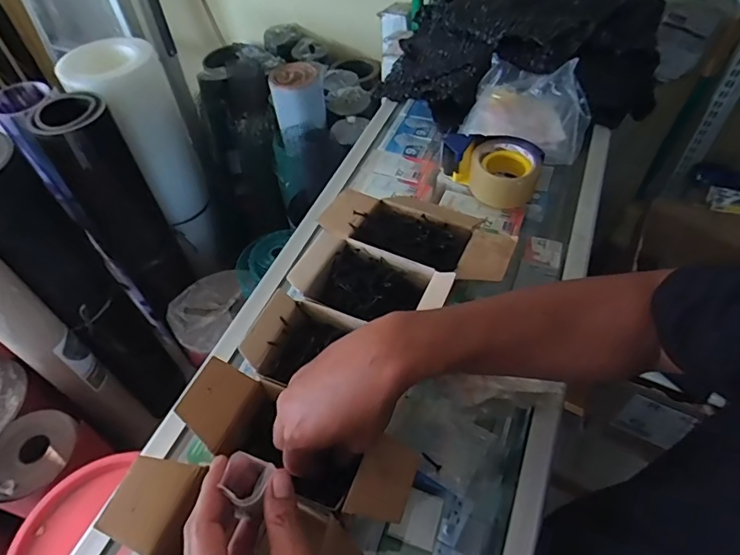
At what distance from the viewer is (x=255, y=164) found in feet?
4.846

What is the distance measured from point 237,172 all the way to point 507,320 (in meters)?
1.278

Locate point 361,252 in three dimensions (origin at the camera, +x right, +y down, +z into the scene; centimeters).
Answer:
(-0.9, -2.9, 55.9)

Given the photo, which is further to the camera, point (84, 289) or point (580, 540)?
point (84, 289)

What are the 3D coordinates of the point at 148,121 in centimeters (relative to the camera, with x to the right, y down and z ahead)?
(-60.5, -42.5, 132.8)

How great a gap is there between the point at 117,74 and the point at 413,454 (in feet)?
4.083

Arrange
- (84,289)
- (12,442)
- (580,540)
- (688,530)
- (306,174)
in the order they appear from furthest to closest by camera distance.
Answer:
(84,289)
(12,442)
(306,174)
(580,540)
(688,530)

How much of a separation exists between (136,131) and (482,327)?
124.7cm

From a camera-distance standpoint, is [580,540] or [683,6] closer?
[580,540]

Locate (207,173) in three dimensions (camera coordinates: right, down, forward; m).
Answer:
(-0.499, -0.319, 1.495)

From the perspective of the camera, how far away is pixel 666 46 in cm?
114.9

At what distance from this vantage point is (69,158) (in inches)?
44.65

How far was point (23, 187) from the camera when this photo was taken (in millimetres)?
1060

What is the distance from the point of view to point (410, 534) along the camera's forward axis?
22.29 inches

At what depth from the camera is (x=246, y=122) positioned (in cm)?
119.6

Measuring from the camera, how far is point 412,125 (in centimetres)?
97.2

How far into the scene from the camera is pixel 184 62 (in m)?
1.645

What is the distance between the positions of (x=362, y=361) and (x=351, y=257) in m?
0.220

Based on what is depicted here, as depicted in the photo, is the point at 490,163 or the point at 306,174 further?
the point at 306,174

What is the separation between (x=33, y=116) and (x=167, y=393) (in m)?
0.941

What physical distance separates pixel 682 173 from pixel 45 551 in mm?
1614

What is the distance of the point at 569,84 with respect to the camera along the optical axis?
2.593 ft

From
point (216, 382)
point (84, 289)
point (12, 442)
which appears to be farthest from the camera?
point (84, 289)
